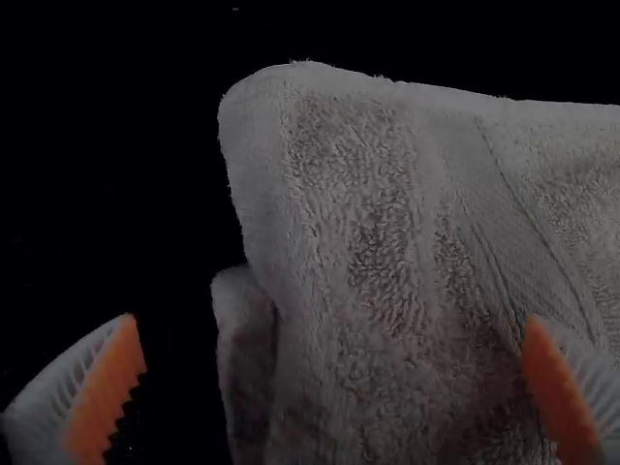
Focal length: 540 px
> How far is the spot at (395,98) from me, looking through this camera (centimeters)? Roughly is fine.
15 cm
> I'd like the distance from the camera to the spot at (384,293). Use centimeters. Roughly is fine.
14 cm
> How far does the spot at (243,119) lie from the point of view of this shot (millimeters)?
141 mm
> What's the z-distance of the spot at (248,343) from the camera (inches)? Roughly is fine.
5 in
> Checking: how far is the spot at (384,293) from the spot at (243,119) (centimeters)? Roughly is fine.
6 cm
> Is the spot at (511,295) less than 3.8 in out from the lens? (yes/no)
no
